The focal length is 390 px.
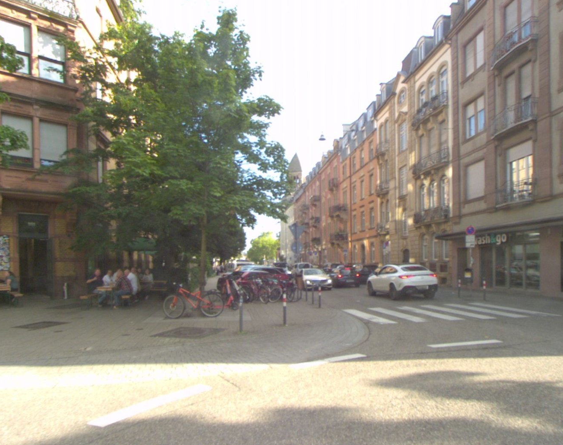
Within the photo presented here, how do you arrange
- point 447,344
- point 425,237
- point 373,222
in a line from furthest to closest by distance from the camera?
point 373,222
point 425,237
point 447,344

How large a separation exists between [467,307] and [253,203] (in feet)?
28.2

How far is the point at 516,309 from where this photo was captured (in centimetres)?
1321

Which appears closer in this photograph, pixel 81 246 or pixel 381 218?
pixel 81 246

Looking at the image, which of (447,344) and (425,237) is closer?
(447,344)

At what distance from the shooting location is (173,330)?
9.79 m

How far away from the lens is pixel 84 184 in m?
16.7

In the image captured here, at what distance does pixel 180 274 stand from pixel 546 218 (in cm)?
1679

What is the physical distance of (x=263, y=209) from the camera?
36.9 ft

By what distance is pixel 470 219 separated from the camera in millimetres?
22257

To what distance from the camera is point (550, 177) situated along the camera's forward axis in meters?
16.5

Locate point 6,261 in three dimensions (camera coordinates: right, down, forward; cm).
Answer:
(-1095, 163, 1573)

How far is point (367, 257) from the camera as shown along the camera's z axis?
40.1 metres

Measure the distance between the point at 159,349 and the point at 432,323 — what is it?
734cm

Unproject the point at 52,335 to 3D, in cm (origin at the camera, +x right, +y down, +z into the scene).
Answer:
(-554, 276, 931)

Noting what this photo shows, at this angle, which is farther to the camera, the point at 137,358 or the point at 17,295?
the point at 17,295

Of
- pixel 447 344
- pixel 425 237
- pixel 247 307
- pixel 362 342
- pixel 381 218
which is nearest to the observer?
pixel 447 344

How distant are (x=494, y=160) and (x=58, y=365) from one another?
20.8 m

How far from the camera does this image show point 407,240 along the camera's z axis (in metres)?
30.9

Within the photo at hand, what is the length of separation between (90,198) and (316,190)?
52784 millimetres

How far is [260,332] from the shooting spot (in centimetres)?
931

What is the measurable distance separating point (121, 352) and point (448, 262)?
2179cm

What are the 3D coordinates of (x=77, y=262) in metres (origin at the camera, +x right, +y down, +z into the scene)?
(-8.96, 1.82, 17.36)
